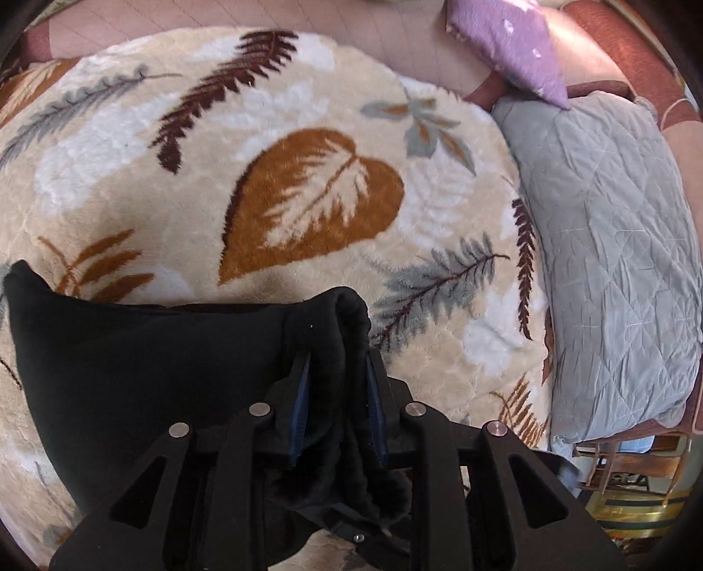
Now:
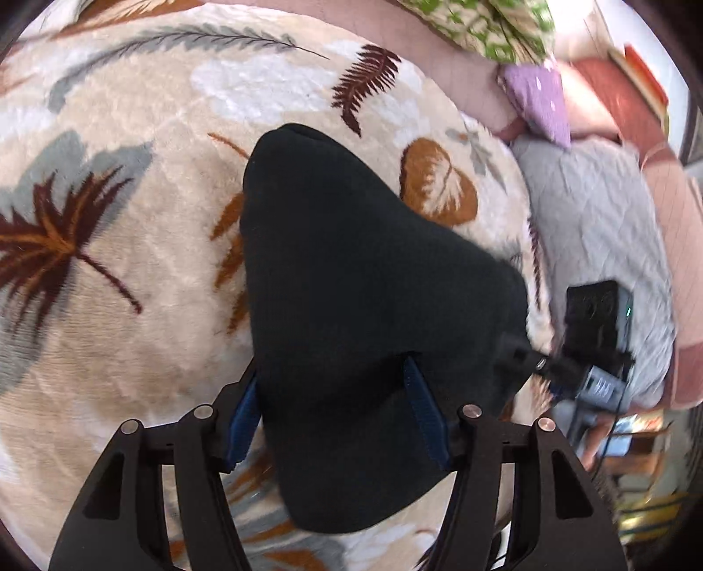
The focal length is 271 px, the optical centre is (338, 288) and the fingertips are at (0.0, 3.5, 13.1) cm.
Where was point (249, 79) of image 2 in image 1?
[75, 154]
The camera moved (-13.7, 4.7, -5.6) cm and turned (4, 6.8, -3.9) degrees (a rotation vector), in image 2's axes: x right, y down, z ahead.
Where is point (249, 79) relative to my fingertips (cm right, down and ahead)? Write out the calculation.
Match in image 1: (75, 154)
Lens distortion: too large to triangulate
Depth by eye ≈ 14.8 cm
Right of the camera ≈ -6.5 cm
Down from the camera ≈ -15.4 cm
Offset = (right, down, depth) - fingertips = (-6.5, -15.4, 14.8) - (0.0, 3.5, 13.1) = (-6.5, -18.9, 1.7) cm
Between the fingers? no
